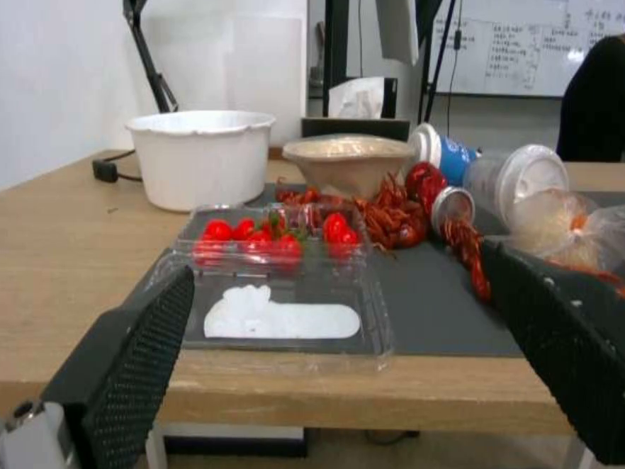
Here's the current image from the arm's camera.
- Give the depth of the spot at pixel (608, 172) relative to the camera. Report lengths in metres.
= 0.719
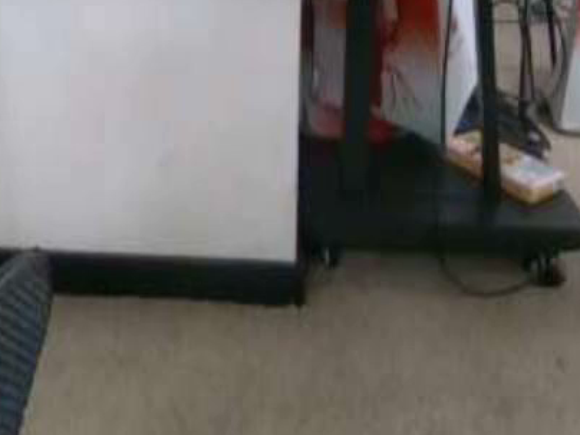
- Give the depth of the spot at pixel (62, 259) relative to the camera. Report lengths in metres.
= 0.937
